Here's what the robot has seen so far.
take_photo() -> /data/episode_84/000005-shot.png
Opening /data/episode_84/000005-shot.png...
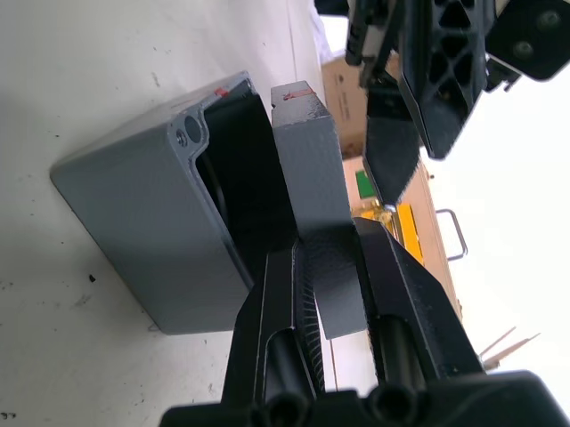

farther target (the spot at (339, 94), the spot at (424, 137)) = The spot at (339, 94)
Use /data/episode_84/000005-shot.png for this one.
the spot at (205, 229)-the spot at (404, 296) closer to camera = The spot at (404, 296)
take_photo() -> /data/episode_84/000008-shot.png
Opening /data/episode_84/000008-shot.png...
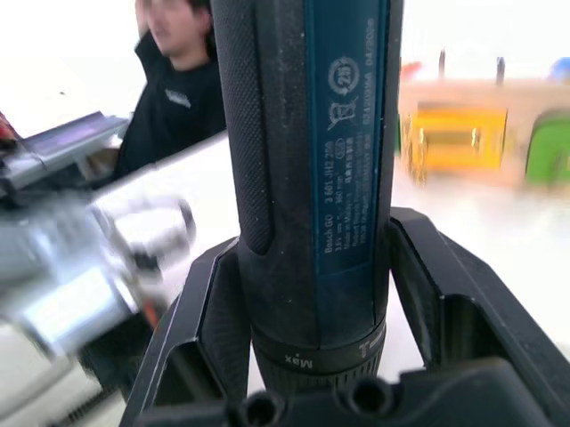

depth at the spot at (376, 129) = 2.5 in
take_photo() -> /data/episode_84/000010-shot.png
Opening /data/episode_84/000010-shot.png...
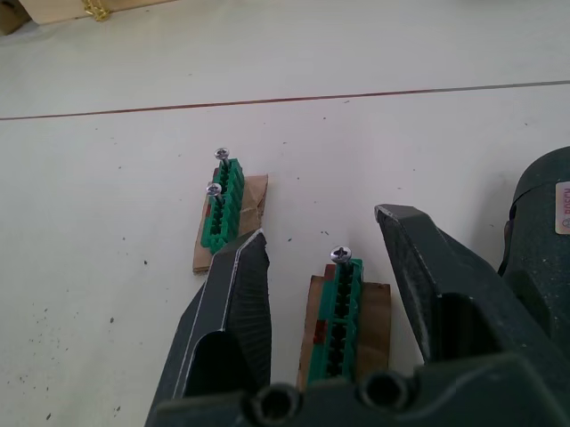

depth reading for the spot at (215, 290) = 2.9 in
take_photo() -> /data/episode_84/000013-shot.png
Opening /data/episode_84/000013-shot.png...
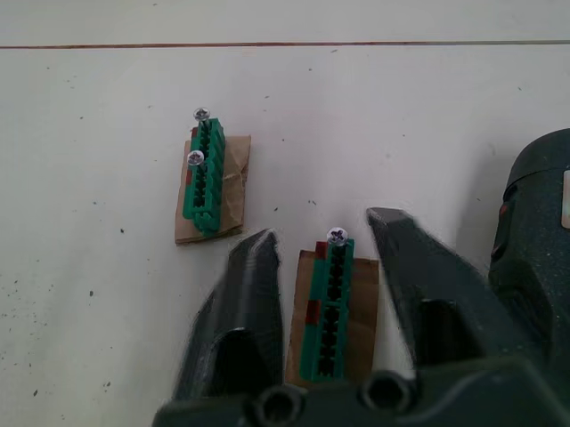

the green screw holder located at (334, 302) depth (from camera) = 4.1 in
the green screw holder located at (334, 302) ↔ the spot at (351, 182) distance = 2.0 in
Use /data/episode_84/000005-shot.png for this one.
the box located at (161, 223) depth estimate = 3.9 in
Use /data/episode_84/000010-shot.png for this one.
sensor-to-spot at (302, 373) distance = 4.2 in
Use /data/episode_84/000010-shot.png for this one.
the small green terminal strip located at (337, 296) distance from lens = 4.4 in
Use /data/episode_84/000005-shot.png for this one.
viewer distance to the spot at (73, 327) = 3.7 in
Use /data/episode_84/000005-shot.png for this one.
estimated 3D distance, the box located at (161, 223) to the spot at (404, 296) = 2.7 in
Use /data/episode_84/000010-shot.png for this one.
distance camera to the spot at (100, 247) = 6.5 in
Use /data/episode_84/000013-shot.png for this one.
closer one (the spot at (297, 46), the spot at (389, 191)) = The spot at (389, 191)
